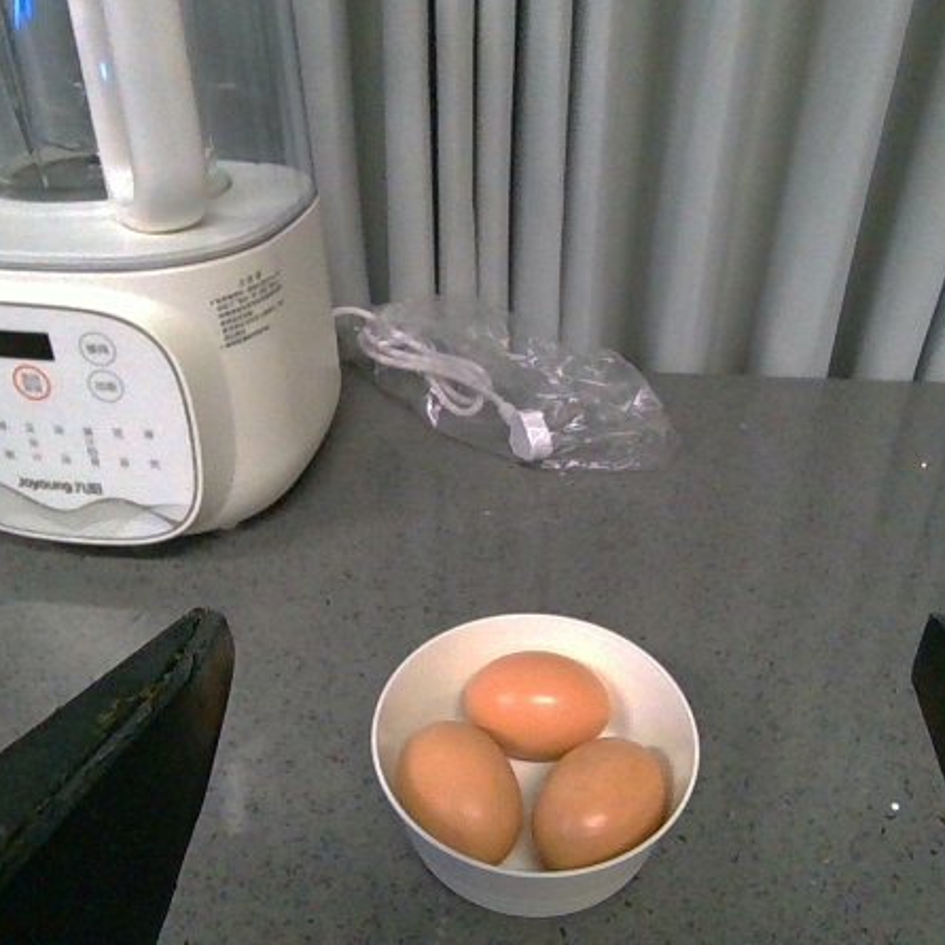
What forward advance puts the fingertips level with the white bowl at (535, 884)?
8.4 centimeters.
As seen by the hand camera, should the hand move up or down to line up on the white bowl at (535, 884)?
Down.
